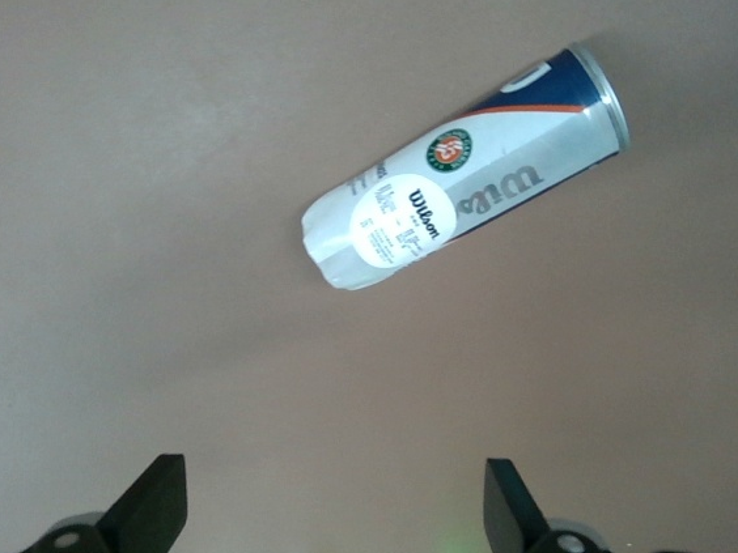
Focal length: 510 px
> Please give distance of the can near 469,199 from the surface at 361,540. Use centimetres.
Around 43.8 centimetres, point to point.
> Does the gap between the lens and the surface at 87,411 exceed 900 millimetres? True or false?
False.
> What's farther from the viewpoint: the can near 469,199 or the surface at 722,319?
I think the surface at 722,319.
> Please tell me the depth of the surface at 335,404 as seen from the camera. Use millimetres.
About 494 millimetres from the camera.
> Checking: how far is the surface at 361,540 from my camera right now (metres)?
The surface at 361,540 sits about 0.571 metres away.
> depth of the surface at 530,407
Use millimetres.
Approximately 467 millimetres.
